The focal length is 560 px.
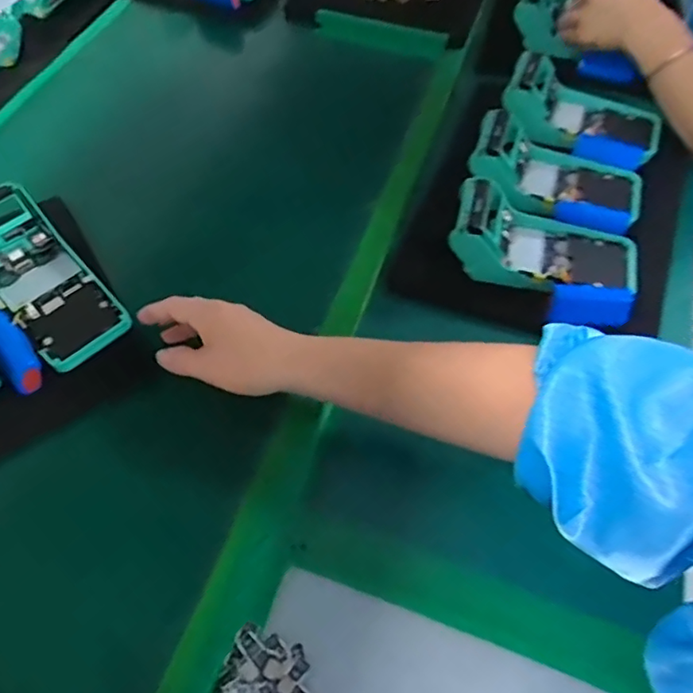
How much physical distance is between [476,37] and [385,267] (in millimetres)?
423

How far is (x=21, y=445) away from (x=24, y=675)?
0.543ft

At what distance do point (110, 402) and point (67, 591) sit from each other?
0.148 metres

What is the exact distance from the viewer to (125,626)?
17.26 inches

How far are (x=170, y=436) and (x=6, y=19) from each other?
0.583 m

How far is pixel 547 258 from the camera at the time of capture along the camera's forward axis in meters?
0.539

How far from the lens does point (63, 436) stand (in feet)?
1.519

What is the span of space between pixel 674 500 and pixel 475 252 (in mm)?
284

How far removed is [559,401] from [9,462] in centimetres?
41.1

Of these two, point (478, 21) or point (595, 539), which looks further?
point (478, 21)

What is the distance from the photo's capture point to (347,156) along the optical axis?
2.026ft

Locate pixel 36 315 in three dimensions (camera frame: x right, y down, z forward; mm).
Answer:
(-265, -27, 481)

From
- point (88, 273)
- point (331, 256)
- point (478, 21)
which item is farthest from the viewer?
point (478, 21)

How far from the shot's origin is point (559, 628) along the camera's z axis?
38.3 cm

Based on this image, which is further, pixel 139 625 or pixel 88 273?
pixel 88 273

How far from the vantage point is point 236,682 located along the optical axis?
1.188 feet

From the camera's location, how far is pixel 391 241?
540 millimetres

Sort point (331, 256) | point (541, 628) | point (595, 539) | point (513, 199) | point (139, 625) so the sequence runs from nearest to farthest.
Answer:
1. point (595, 539)
2. point (541, 628)
3. point (139, 625)
4. point (513, 199)
5. point (331, 256)

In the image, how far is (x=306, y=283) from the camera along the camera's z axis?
712mm

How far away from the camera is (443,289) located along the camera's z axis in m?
0.531

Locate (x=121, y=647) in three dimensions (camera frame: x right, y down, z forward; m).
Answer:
(-0.172, 0.231, 0.431)

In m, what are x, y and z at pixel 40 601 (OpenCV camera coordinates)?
(-0.230, 0.191, 0.423)

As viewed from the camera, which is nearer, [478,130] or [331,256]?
[478,130]
